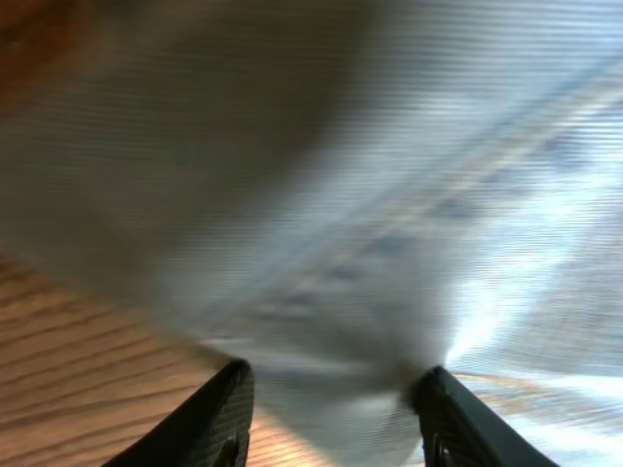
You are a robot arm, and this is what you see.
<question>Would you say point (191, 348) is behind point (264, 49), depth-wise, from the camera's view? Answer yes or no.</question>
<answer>Yes</answer>
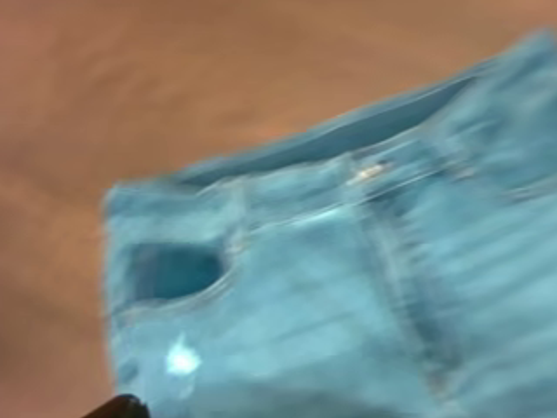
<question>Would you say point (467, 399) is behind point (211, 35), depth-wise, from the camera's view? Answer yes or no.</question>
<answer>No</answer>
